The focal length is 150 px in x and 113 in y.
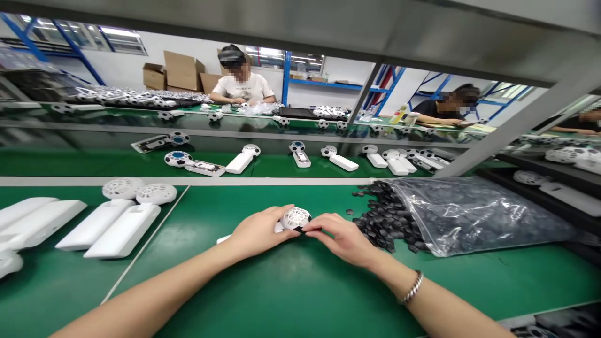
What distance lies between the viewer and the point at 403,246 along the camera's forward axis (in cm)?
30.7

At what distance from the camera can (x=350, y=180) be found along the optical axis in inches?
17.41

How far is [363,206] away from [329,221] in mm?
203

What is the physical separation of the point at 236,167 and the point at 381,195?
0.444 m

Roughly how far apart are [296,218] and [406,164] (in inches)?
21.82

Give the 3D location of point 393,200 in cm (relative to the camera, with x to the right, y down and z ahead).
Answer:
(26.5, 11.2, 40.0)

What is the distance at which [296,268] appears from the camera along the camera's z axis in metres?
0.251

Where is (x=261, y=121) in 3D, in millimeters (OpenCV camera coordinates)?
(-274, -494, 1166)

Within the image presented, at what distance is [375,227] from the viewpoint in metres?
0.329

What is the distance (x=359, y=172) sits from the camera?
1.925 ft

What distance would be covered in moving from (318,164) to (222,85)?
1254 millimetres

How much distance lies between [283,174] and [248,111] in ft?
2.774

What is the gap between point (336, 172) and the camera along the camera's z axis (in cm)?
58.0

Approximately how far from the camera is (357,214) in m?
0.364

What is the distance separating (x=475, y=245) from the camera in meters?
0.290

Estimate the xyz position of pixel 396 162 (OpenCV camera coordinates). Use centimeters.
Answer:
(39.8, -3.2, 58.6)

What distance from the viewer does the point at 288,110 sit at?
128.8 centimetres

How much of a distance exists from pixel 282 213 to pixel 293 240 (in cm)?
8.5
